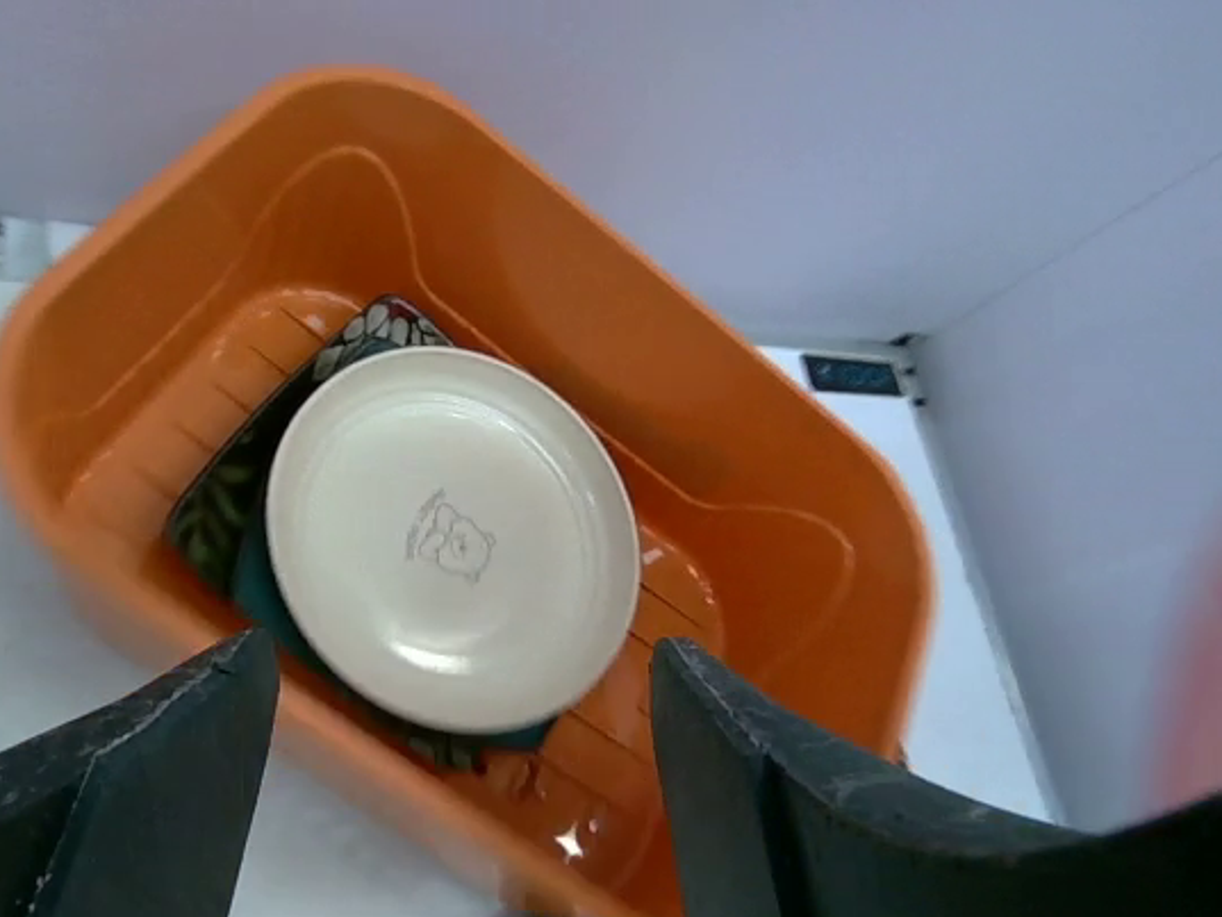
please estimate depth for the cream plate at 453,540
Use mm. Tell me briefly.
About 447 millimetres.
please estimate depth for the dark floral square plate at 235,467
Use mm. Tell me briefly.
About 416 millimetres.
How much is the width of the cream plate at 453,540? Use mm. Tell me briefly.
Best guess: 193 millimetres.
